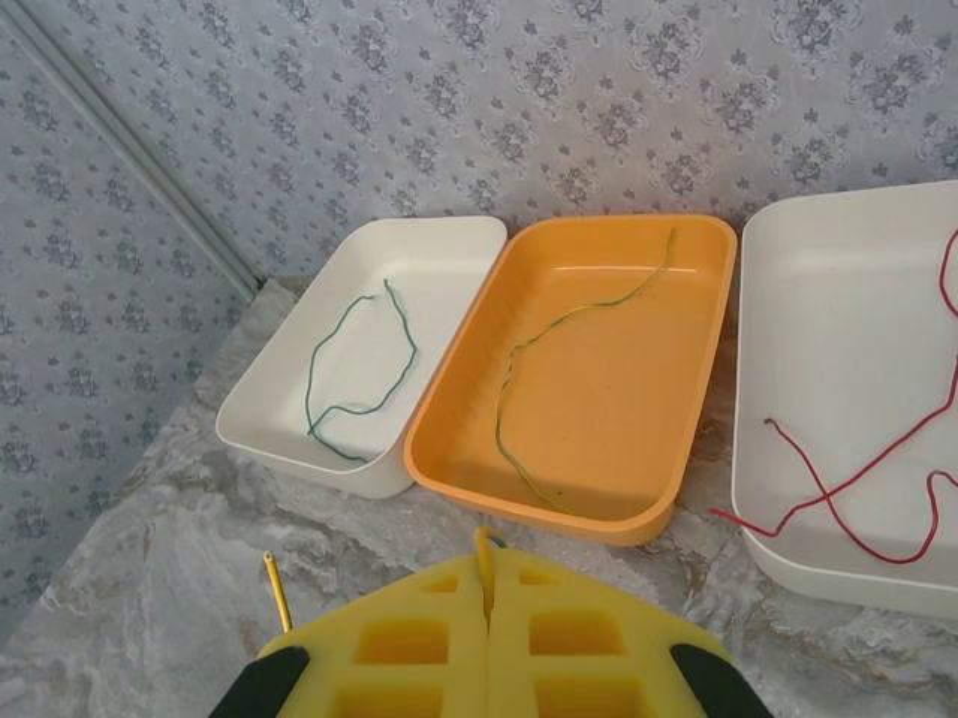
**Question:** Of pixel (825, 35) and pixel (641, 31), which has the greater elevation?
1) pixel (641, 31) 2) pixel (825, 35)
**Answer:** 1

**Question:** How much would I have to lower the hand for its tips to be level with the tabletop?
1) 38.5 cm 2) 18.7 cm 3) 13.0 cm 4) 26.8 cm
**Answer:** 1

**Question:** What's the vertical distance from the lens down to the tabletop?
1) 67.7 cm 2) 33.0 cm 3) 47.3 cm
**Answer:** 3

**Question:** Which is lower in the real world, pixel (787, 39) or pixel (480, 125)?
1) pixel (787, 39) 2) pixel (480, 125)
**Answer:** 2

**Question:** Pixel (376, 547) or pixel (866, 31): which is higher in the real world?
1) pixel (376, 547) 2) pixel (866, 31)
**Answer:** 2

